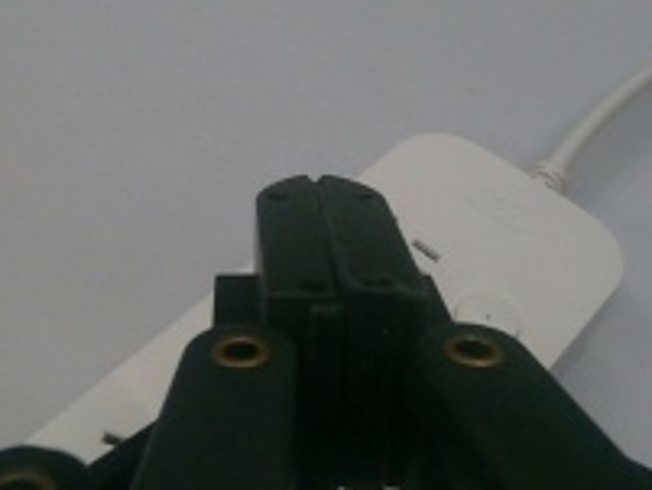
Query: Figure out the depth difference between the spot at column 549, row 180 and the closer power strip at pixel column 494, row 245
Result: It's 28 millimetres deeper.
Query: Which is closer: the spot at column 309, row 352, the spot at column 72, row 206?
Result: The spot at column 309, row 352, it seems.
Query: Could you work out the distance between the spot at column 72, row 206 and the power strip at pixel column 494, row 245?
Result: My estimate is 127 millimetres.
Query: How far away from the viewer does the spot at column 338, row 394 sit?
Result: It's roughly 79 millimetres from the lens.
Query: Work out how far the spot at column 8, row 115 is from the camera's viewpoint.
Result: Close to 238 millimetres.
